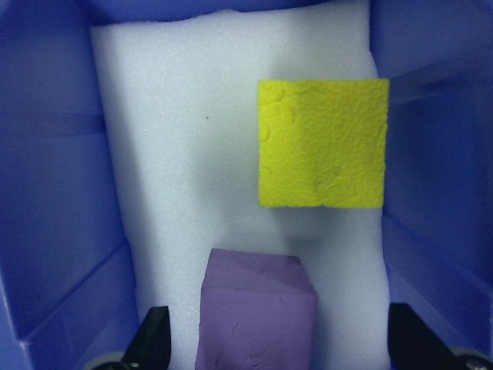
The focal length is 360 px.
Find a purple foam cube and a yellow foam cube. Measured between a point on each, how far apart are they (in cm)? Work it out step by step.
Purple foam cube: pixel (258, 313), depth ≈ 18.5 cm
Yellow foam cube: pixel (323, 142), depth ≈ 16.7 cm
Difference in the image plane ≈ 9.1 cm
Depth difference = 18.5 - 16.7 = 1.8 cm
Straight-line distance = √(difference in the image plane² + depth difference²) = √(9.1² + 1.8²) = 9.3 cm
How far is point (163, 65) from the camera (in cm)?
22.1
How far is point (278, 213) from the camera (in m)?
0.23
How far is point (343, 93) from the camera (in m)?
0.16
